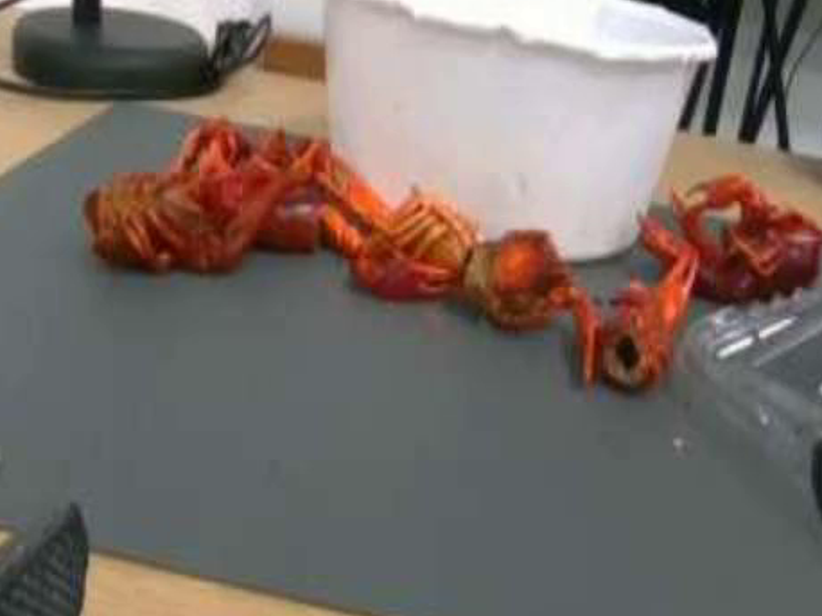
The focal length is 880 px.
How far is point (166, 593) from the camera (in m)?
0.237
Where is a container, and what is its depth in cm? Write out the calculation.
Pixel: (517, 96)
Opposite edges: (327, 58), (668, 147)
Span in pixels = √((668 - 327)² + (147 - 58)²) = 352 px
Real span ≈ 18.0 cm
Distance from the camera = focal length × real span / span in pixels = 880 × 18.0 / 352 = 45.0 cm
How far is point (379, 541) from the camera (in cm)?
26.3
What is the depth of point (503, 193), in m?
0.432
